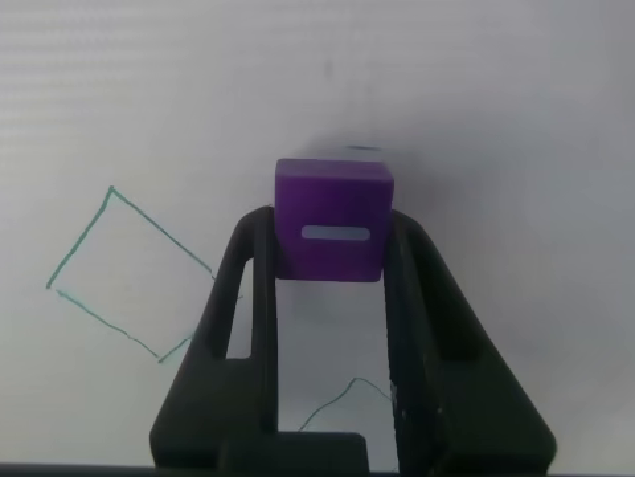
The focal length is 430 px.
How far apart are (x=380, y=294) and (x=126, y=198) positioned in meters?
0.09

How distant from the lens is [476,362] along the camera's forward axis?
7.8cm

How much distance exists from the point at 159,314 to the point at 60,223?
0.04 meters

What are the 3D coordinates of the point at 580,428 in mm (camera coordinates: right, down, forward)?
(111, 81, 186)

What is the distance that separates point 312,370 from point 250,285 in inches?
1.71

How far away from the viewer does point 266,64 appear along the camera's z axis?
115mm

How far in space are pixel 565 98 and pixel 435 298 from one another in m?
0.07

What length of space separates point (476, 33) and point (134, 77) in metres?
0.09

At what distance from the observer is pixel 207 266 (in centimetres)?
14.0

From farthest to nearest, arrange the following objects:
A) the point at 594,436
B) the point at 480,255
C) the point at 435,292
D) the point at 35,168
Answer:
the point at 594,436 → the point at 480,255 → the point at 35,168 → the point at 435,292

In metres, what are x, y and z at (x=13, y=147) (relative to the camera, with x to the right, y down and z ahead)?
(-0.088, -0.026, 0.119)

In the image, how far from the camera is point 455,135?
12.8cm

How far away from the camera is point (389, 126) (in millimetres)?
125

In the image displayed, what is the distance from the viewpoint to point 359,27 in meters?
0.11

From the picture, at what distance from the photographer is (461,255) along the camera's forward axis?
14.5 cm

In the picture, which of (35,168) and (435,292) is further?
(35,168)

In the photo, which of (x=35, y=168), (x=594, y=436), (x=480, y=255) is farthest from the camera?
(x=594, y=436)

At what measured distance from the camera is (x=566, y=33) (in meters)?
0.12

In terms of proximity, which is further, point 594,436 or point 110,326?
point 594,436

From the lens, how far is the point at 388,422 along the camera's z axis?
0.583ft

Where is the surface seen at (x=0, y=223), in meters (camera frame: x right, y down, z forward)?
(-0.100, -0.005, 0.128)

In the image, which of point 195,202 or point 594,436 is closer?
point 195,202

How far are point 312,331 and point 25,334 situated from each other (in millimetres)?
103
